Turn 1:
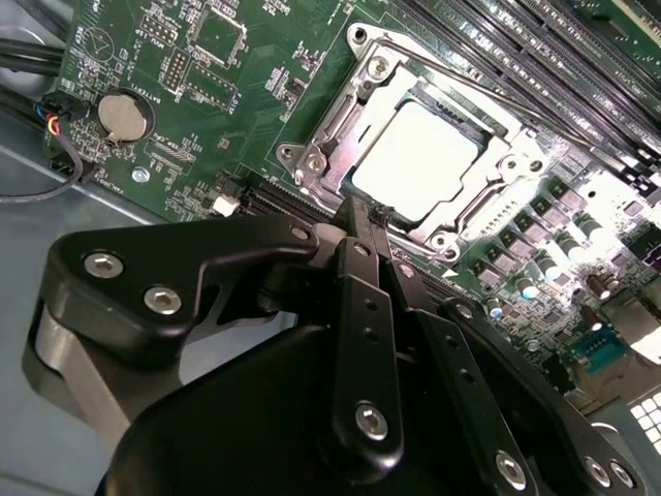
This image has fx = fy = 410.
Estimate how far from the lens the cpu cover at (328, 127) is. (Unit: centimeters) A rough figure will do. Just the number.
17

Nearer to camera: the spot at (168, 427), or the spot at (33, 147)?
spot at (168, 427)

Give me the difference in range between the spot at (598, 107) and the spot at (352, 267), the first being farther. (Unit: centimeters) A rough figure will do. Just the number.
5

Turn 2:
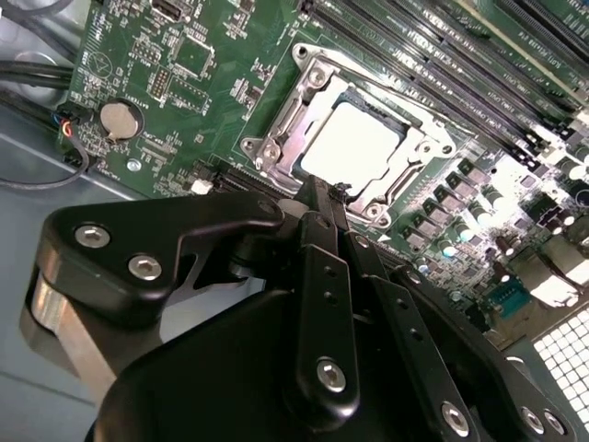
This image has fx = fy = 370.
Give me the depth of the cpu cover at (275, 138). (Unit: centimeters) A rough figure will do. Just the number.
20

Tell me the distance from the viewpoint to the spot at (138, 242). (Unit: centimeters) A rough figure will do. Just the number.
8

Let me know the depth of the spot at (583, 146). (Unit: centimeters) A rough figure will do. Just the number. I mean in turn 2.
20

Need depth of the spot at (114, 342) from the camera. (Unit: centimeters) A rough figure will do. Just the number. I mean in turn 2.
7

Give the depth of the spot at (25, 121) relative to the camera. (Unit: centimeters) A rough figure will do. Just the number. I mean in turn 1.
19

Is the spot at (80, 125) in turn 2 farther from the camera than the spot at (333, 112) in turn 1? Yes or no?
yes

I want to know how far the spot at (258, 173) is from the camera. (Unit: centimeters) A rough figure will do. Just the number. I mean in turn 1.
19

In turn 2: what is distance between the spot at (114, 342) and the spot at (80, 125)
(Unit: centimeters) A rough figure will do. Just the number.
18

